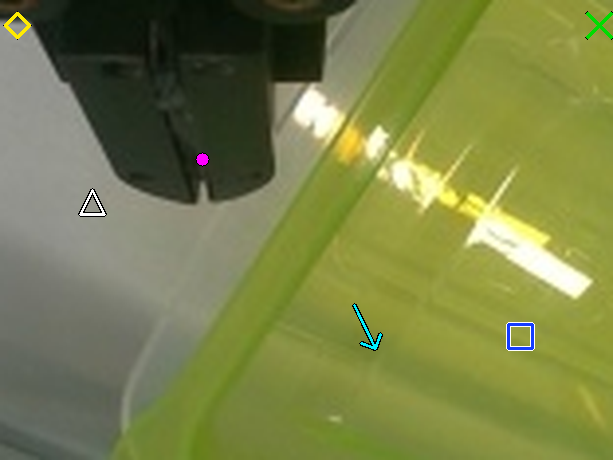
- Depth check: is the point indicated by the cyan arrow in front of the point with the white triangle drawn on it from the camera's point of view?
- no
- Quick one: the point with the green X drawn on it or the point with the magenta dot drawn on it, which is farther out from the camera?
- the point with the green X drawn on it
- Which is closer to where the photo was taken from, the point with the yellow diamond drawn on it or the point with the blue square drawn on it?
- the point with the yellow diamond drawn on it
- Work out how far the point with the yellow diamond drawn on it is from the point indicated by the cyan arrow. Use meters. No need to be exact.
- ~0.09 m
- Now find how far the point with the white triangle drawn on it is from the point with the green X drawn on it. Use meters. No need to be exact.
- ~0.09 m
